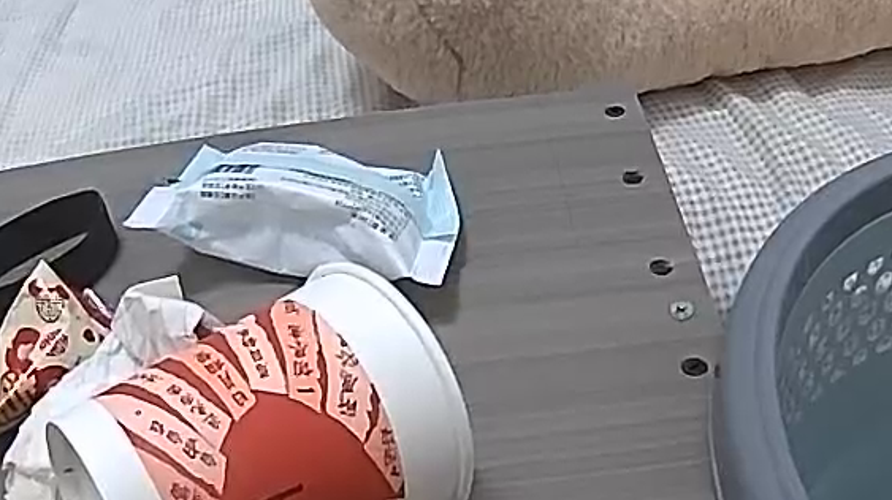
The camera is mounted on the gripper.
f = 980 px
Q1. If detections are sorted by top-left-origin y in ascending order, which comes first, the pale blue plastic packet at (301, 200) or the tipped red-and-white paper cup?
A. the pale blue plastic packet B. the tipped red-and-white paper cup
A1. A.

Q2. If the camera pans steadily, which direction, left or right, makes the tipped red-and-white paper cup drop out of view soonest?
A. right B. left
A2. A.

